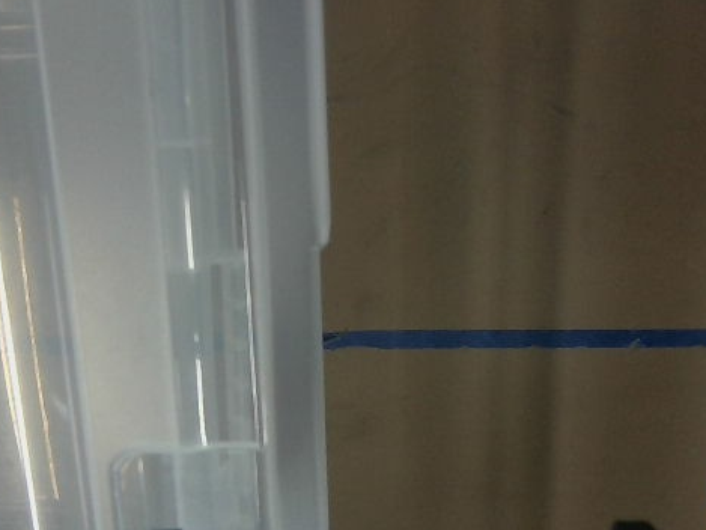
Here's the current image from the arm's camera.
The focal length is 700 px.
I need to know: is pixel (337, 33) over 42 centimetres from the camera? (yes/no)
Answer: no
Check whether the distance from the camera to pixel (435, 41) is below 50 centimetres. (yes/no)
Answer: yes
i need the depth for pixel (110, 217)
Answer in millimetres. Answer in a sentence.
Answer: Along the camera's viewing axis, pixel (110, 217) is 192 millimetres out.
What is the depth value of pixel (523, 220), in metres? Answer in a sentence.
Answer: From where the picture was taken, pixel (523, 220) is about 0.349 metres away.
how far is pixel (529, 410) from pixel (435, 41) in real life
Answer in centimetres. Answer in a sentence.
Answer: The distance separating pixel (435, 41) and pixel (529, 410) is roughly 19.4 centimetres.
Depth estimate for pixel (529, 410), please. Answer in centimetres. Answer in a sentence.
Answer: Pixel (529, 410) lies at roughly 37.2 centimetres from the camera.
